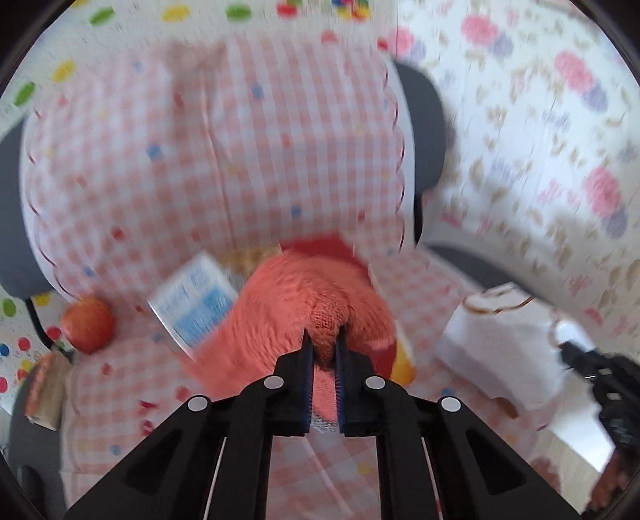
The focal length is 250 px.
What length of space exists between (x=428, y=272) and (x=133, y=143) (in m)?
0.423

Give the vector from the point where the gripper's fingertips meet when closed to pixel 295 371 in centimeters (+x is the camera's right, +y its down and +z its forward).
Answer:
(-0.9, 0.0, -4.8)

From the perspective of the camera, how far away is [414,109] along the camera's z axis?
1.075 ft

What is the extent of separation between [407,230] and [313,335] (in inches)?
14.42

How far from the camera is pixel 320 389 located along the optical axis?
0.421 feet

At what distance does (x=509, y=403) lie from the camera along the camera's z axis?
16.9 cm

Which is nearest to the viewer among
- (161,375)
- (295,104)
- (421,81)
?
(161,375)

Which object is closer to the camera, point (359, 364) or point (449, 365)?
point (359, 364)

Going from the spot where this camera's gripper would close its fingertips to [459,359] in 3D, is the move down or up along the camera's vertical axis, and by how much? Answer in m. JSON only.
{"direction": "down", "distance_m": 0.045}

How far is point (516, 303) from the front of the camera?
15.7 centimetres

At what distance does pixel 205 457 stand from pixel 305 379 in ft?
0.141

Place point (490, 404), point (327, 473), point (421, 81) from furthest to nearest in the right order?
point (421, 81) > point (490, 404) > point (327, 473)

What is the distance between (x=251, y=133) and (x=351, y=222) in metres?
0.201

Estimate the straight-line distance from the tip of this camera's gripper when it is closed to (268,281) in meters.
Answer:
0.043

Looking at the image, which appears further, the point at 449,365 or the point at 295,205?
the point at 295,205

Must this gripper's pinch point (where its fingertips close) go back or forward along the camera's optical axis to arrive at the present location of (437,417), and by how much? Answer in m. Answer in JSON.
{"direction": "back", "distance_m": 0.070}

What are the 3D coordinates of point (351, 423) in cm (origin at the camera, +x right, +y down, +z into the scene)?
(0.8, 4.2, 6.1)

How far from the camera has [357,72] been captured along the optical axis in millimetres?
274

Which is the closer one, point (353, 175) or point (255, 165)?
point (255, 165)

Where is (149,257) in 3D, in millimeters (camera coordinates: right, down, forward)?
(-202, -19, 236)

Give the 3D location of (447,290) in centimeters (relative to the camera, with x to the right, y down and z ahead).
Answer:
(17.7, 2.4, 31.9)

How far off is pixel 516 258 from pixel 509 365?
1.639 feet

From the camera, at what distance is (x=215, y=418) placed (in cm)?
6.1

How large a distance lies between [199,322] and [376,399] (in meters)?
0.126

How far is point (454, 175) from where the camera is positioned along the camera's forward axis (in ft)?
1.815

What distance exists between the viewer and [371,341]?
132 mm

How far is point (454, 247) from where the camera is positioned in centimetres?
41.1
